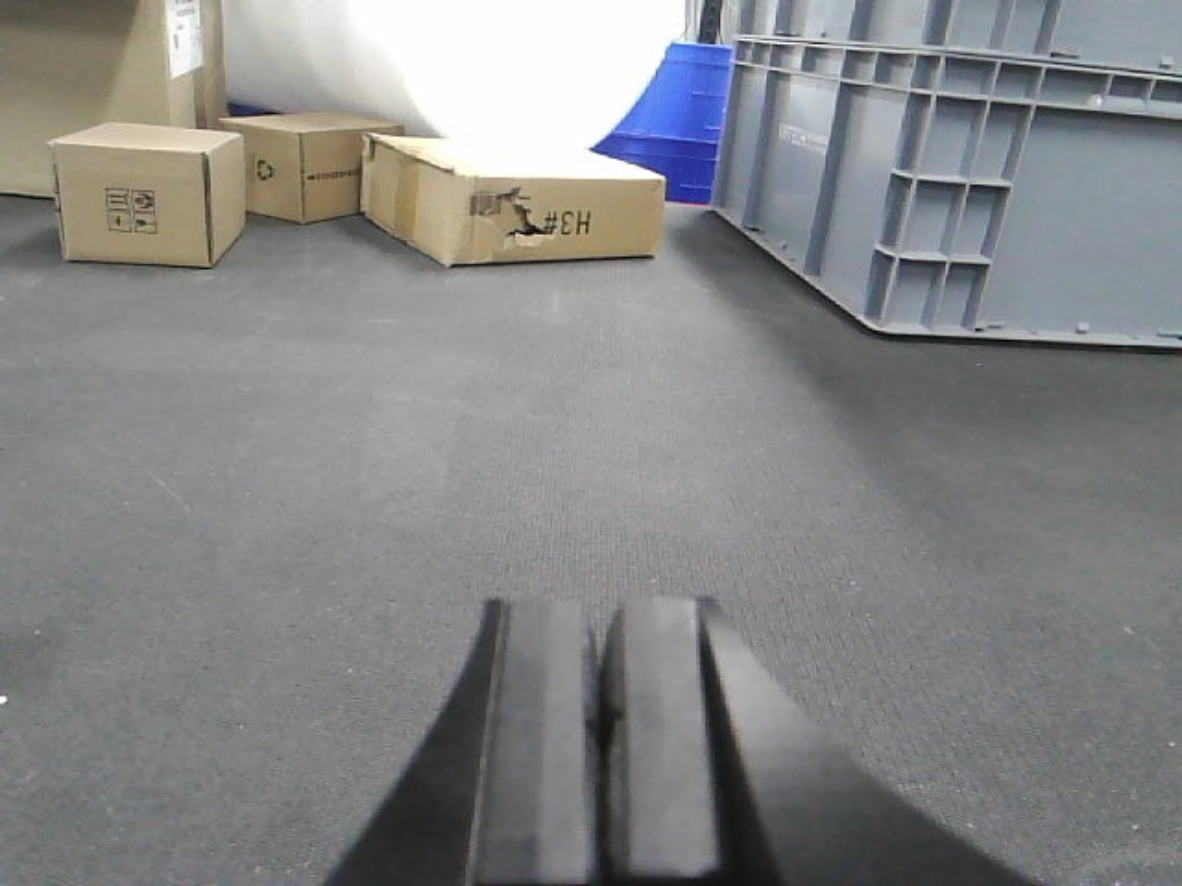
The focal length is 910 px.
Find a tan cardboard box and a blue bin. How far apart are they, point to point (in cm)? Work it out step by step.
Tan cardboard box: at (470, 203), depth ≈ 84.2 cm
Blue bin: at (671, 133), depth ≈ 153.7 cm
Difference across the image ≈ 36.9 cm
Depth difference = 153.7 − 84.2 = 69.5 cm
Distance = √(difference across the image² + depth difference²) = √(36.9² + 69.5²) = 78.7 cm
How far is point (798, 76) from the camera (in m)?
0.96
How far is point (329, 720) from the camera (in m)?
0.31
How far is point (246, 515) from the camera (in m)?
0.42
